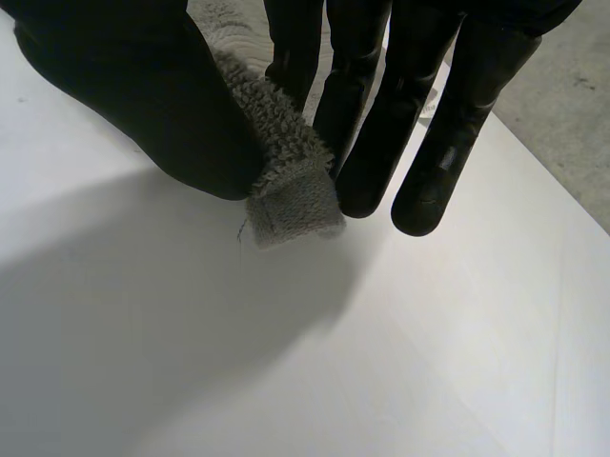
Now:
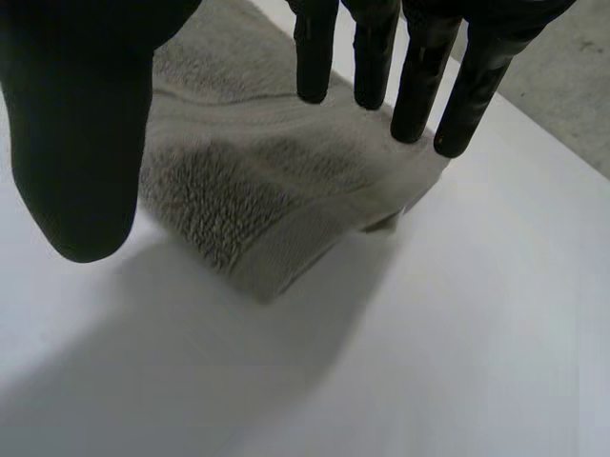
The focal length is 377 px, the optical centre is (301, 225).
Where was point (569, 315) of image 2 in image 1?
[549, 323]
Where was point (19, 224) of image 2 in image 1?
[49, 147]
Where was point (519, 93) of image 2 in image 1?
[515, 118]
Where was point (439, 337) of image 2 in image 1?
[437, 323]
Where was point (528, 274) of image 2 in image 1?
[516, 280]
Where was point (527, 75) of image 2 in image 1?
[524, 101]
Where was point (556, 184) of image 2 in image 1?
[541, 205]
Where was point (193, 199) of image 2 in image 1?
moved
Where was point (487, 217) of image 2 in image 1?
[482, 223]
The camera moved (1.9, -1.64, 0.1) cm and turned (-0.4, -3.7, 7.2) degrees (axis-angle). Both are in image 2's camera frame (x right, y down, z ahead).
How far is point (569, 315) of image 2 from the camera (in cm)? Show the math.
In image 1: (549, 323)
Lens distortion: small
With the camera's turn undone = (549, 323) rotated by (0.4, 3.7, -7.2) degrees = (596, 290)
Disparity in x = 596 - 569 = 27 px
Pixels from centre = 596 - 301 = 295 px
Depth = (focal length * move right - pixels from centre * move ahead) / disparity = (377 * 1.9 - 295 * 0.1) / 27 = (716.3 - 29.5) / 27 = 686.8 / 27 = 25.4 cm
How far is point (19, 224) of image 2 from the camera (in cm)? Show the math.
In image 1: (49, 147)
Lens distortion: small
With the camera's turn undone = (49, 147) rotated by (0.4, 3.7, -7.2) degrees = (75, 177)
Disparity in x = 75 - 19 = 56 px
Pixels from centre = 75 - 301 = -226 px
Depth = (focal length * move right - pixels from centre * move ahead) / disparity = (377 * 1.9 - (-226) * 0.1) / 56 = (716.3 - (-22.6)) / 56 = 738.9 / 56 = 13.2 cm
